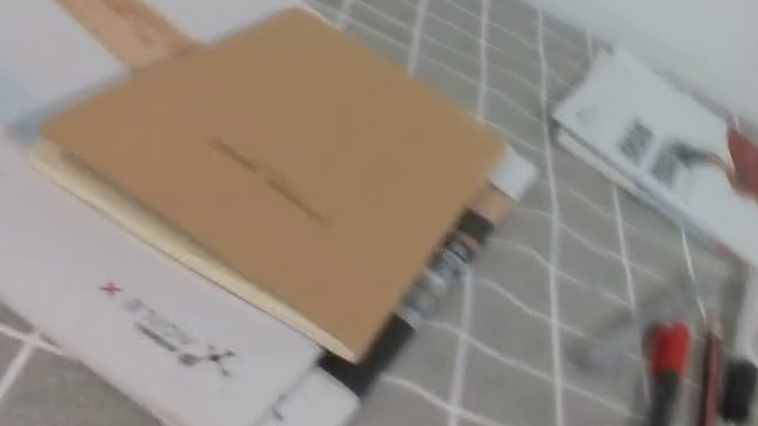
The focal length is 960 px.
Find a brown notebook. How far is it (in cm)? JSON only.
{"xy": [318, 170], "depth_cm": 41.0}
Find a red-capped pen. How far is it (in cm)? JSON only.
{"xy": [670, 341], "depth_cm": 46.2}
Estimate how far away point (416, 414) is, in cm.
35.0
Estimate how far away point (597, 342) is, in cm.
44.5
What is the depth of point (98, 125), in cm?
35.8
